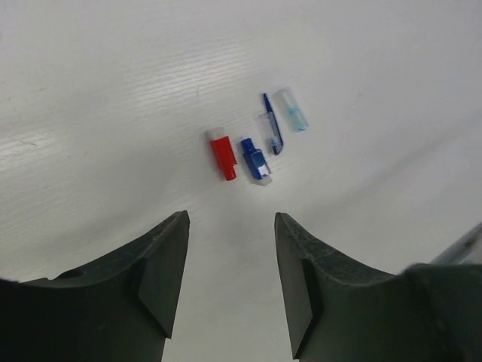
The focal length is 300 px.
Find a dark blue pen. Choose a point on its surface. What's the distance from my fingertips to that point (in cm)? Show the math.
Where the fingertips would meet: at (231, 217), depth ≈ 14.9 cm
Dark blue pen: at (276, 139), depth ≈ 24.4 cm
Ahead = object depth − fingertip depth = 24.4 − 14.9 = 9.5 cm
Right of the fingertips ≈ 3.4 cm
Down from the fingertips ≈ -5.4 cm
Total distance = √(ahead² + right² + down²) = √(9.5² + 3.4² + (-5.4)²) = 11.4 cm
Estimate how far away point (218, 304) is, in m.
0.25
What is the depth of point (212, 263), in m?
0.24
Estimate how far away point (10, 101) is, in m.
0.17
